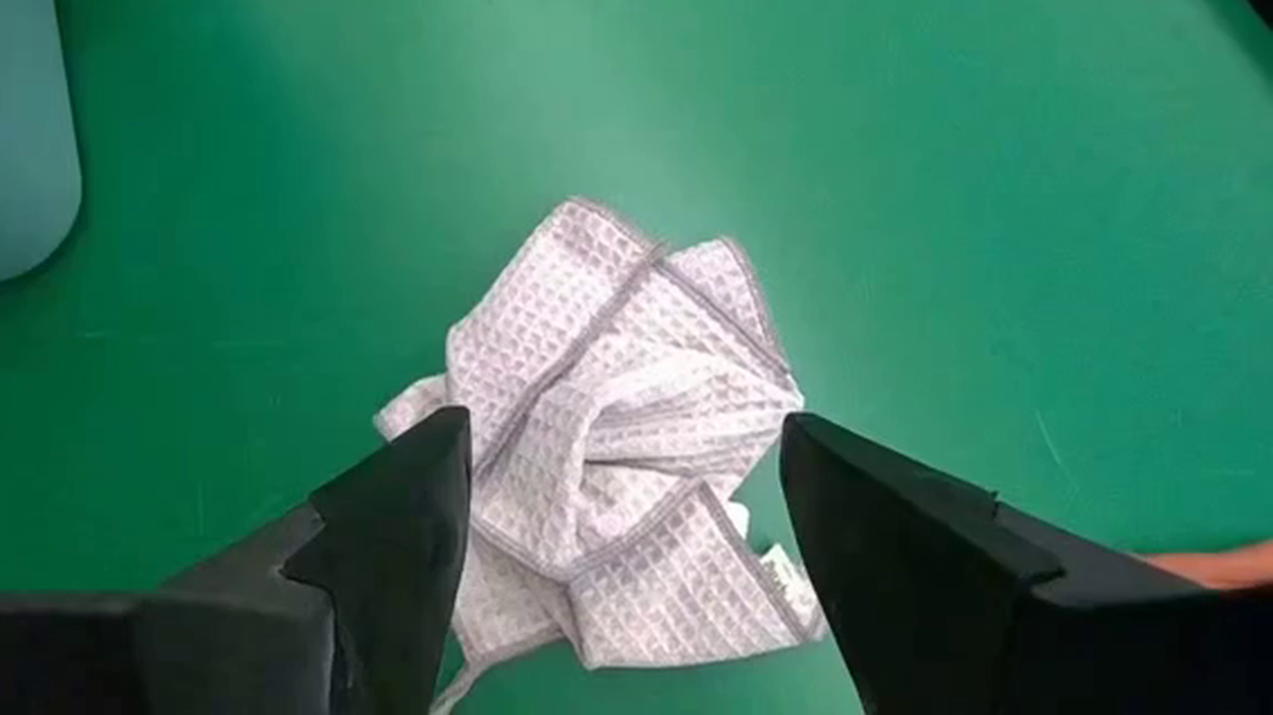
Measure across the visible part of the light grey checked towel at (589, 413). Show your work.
Physical size ≈ 19.3 cm
Edge pixels: (554, 213), (635, 666)
Size in the image = √((635 − 554)² + (666 − 213)²) = 460 px
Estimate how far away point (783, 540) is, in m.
0.315
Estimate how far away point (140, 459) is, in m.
0.334
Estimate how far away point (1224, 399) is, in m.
0.319
